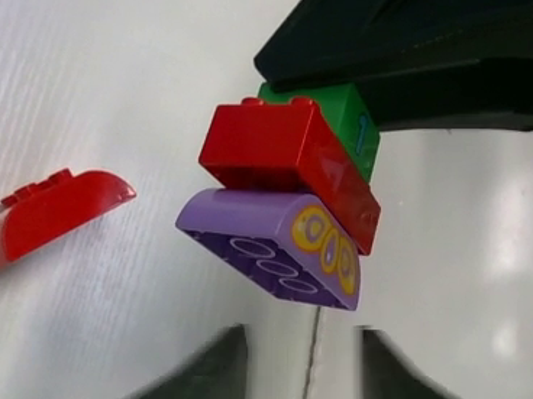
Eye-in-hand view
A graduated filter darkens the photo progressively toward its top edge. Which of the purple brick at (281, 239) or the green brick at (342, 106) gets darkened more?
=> the green brick
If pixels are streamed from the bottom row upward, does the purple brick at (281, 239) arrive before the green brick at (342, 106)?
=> yes
